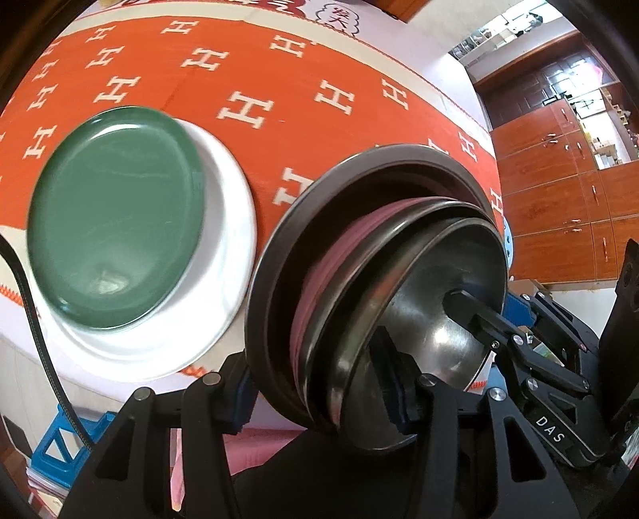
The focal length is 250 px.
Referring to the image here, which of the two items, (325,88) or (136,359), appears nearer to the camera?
(136,359)

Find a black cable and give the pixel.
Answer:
[36,331]

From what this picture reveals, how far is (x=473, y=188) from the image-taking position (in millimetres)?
107

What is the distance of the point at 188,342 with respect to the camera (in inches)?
6.41

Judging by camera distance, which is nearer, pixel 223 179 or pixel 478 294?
pixel 478 294

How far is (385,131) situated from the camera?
26.9cm

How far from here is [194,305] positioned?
0.572 feet

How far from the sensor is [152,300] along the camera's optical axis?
0.14 metres

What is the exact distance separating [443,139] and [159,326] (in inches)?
17.43

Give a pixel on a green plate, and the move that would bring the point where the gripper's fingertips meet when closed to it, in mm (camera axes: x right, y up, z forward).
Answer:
(116, 215), offset (-162, 79, 14)

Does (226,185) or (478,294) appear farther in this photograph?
(226,185)

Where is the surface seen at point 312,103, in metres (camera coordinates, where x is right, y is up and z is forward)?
(-0.006, 0.191, 0.234)

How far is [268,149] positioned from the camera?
0.694 ft

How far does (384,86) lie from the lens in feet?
0.93

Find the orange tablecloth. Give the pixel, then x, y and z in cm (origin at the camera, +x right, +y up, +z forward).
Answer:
(248, 80), at (-7.8, 21.4, 20.7)

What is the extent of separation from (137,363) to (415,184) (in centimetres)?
22.0

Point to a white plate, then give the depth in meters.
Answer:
[224,288], 0.175 meters

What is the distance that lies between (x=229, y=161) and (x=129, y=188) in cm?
8.8

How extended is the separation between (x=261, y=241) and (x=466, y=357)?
0.584ft

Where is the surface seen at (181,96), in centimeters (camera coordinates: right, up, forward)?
(-14.2, 18.2, 17.9)

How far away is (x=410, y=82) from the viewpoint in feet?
1.02
